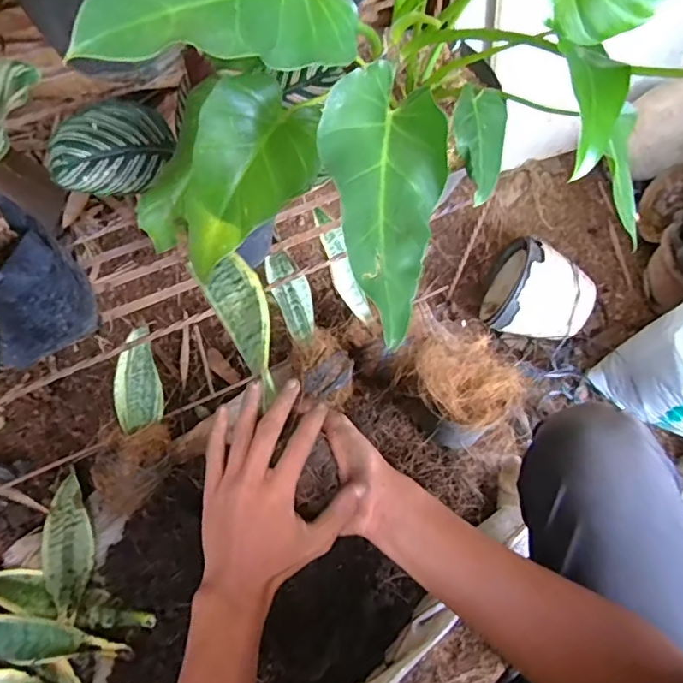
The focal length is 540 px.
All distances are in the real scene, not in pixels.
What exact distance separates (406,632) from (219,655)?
462mm

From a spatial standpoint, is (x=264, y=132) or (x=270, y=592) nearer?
(x=270, y=592)

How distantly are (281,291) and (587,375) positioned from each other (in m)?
0.588

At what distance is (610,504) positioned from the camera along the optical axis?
1.434 ft

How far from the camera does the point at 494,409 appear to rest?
2.719 feet

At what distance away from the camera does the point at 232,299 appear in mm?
500

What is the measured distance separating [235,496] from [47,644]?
0.559 meters

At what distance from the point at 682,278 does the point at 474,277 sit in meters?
0.369

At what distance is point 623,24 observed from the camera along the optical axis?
0.391m

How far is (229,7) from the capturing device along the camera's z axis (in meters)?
0.322

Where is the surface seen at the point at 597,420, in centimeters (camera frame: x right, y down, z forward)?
(22.0, 6.8, 47.0)

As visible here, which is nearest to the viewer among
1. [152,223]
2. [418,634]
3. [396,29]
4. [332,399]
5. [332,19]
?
[332,19]

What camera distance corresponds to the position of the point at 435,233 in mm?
1196

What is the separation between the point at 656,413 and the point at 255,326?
71.0 cm

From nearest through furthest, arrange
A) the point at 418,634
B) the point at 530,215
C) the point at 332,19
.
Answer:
1. the point at 332,19
2. the point at 418,634
3. the point at 530,215

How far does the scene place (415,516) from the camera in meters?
0.425

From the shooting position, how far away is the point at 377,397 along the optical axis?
947 mm

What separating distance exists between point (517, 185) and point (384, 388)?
608 mm

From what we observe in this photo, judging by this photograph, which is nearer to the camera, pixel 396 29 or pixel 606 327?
pixel 396 29

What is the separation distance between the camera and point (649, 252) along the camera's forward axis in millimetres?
1153

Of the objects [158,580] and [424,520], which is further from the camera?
[158,580]

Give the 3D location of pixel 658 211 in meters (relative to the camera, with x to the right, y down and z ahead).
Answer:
(0.718, -0.293, 1.245)

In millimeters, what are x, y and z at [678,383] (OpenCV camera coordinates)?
(500, 62, 815)
